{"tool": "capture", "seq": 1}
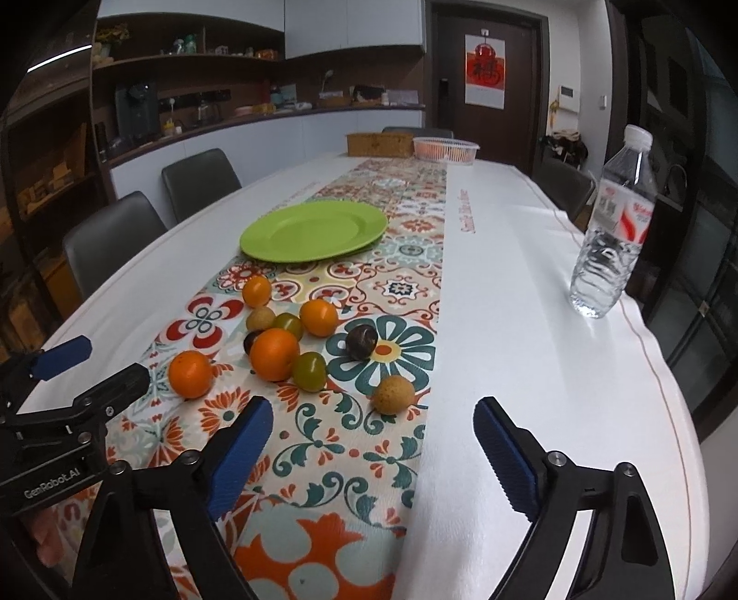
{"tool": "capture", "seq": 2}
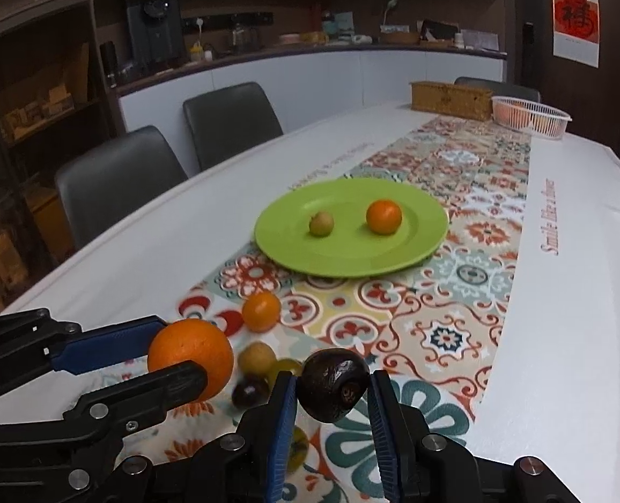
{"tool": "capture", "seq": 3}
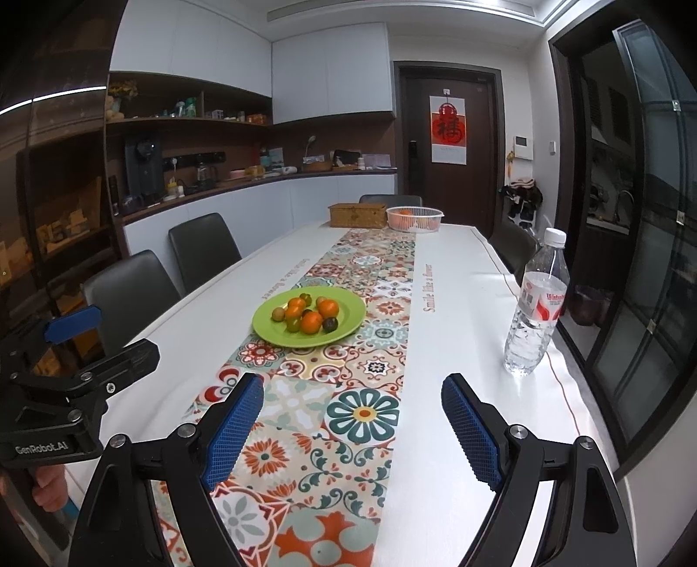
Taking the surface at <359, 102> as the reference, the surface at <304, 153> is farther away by 53 cm.
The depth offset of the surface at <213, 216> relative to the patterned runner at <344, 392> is 87 cm.
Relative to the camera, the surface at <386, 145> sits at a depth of 203 cm.
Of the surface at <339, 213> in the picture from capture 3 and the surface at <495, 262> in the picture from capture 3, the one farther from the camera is the surface at <339, 213> in the picture from capture 3.
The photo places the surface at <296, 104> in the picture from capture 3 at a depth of 175 cm.
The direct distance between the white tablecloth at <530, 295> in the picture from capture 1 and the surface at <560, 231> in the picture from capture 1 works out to 29 cm.
